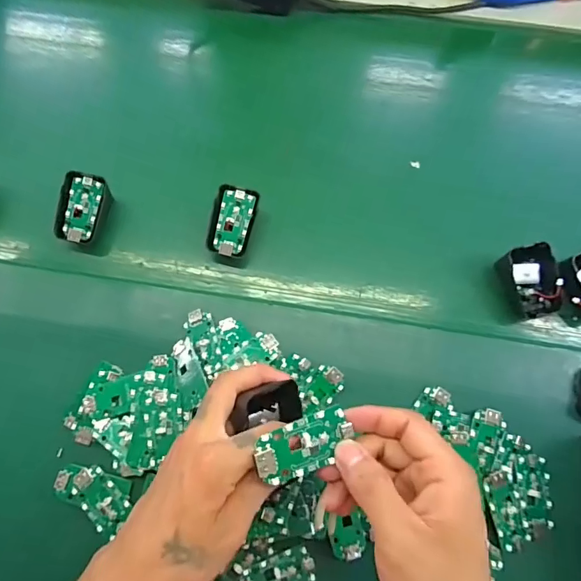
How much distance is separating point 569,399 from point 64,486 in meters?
0.46

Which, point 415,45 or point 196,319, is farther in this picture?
point 415,45

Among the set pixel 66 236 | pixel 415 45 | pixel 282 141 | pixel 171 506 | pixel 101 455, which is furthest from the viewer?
pixel 282 141

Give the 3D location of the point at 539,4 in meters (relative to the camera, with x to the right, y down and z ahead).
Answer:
(0.311, -0.360, 0.555)

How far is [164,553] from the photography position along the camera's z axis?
236mm

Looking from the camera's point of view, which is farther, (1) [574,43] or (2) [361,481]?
(1) [574,43]

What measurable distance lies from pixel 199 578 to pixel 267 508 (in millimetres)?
131

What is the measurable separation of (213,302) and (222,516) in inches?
8.33

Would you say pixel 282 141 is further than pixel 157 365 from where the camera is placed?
Yes

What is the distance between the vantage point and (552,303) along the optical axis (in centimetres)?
43.5

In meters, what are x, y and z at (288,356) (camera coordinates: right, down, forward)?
(-0.003, 0.061, 0.414)

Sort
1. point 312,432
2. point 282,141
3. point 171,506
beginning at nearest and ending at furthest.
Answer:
point 171,506 → point 312,432 → point 282,141

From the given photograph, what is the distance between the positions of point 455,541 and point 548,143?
0.65 meters

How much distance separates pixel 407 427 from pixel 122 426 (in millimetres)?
251

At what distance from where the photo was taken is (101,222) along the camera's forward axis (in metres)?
0.45

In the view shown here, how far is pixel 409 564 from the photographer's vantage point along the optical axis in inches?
9.06

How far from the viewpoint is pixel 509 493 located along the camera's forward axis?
39.0 centimetres

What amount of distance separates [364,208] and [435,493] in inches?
23.22

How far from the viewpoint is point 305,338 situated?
419 mm

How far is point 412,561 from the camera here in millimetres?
231

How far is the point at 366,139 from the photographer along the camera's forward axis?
2.387ft

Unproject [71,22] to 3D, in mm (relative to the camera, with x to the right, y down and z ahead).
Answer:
(-275, -335, 528)

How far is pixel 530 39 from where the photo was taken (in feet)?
2.08
